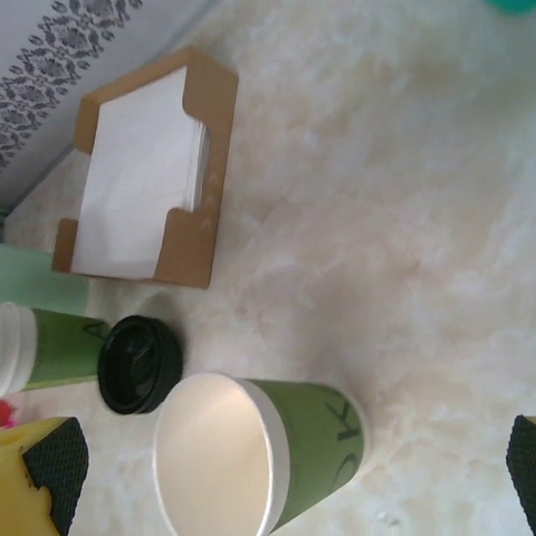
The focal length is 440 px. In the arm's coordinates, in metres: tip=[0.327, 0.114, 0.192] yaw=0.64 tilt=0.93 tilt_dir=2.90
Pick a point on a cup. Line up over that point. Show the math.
Cup: pixel (252, 451)
Spot straight below the gripper: (520, 396)
Error right in the image ≈ -0.132 m
Error up in the image ≈ -0.032 m
Image right, in the arm's axes = (cos(yaw), sin(yaw)) = (cos(0.64), sin(0.64)) = (0.802, 0.597)
Image up, in the arm's axes = (-sin(yaw), cos(yaw)) = (-0.597, 0.802)
Move = error right · image right + error up · image up = -0.132 · (0.802, 0.597) + (-0.032) · (-0.597, 0.802) = (-0.087, -0.104) m
Target = tip + move = (0.327, 0.114) + (-0.087, -0.104) = (0.240, 0.010) m
Distance to move = √((-0.087)² + (-0.104)²) = 0.136 m
Lined up already (within 0.02 m)? 0.136 ≥ 0.02, so no
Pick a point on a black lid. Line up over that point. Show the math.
Black lid: pixel (141, 363)
Spot straight below the gripper: (520, 396)
Error right in the image ≈ -0.324 m
Error up in the image ≈ 0.020 m
Image right, in the arm's axes = (cos(yaw), sin(yaw)) = (cos(0.64), sin(0.64)) = (0.802, 0.597)
Image up, in the arm's axes = (-sin(yaw), cos(yaw)) = (-0.597, 0.802)
Move = error right · image right + error up · image up = -0.324 · (0.802, 0.597) + 0.020 · (-0.597, 0.802) = (-0.272, -0.177) m
Target = tip + move = (0.327, 0.114) + (-0.272, -0.177) = (0.055, -0.063) m
Distance to move = √((-0.272)² + (-0.177)²) = 0.325 m
Lined up already (within 0.02 m)? 0.325 ≥ 0.02, so no
